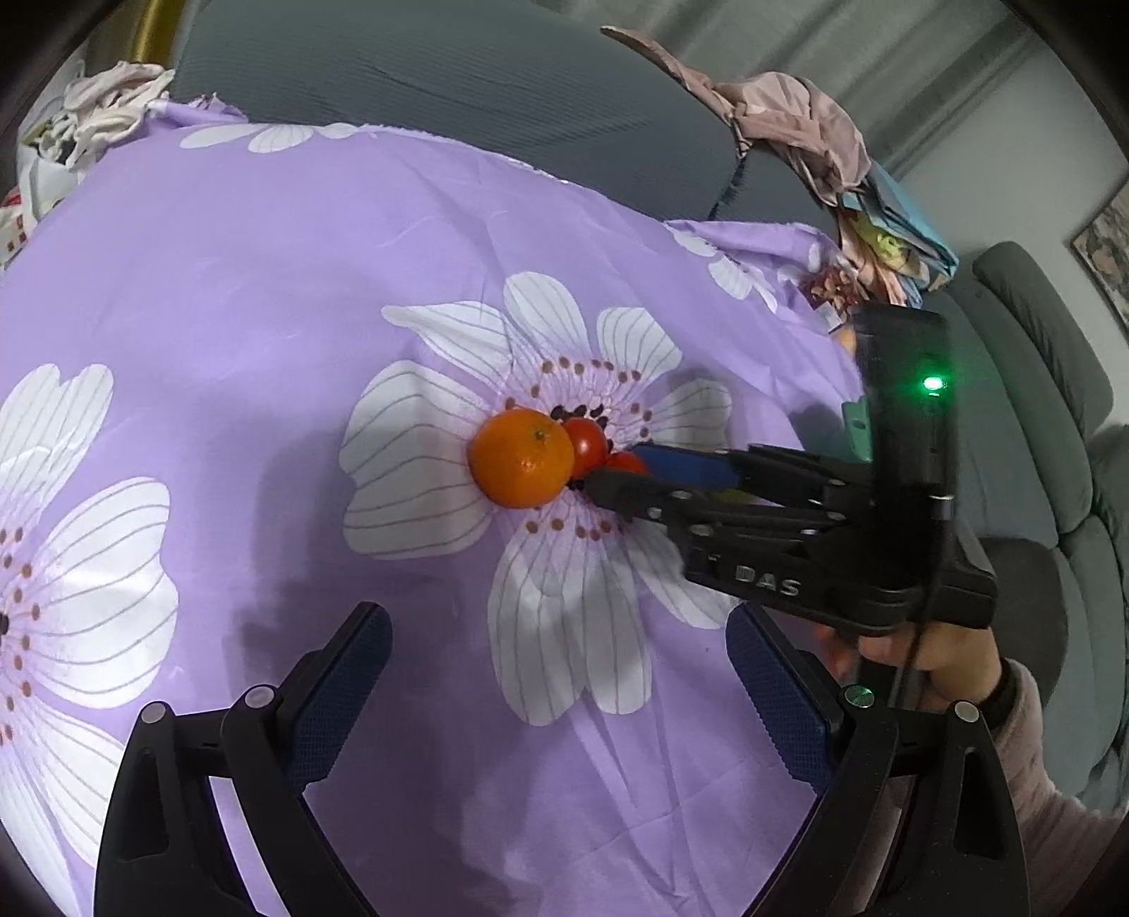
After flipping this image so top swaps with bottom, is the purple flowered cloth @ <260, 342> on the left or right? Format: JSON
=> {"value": "left"}
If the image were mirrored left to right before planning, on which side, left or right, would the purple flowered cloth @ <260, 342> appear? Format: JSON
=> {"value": "right"}
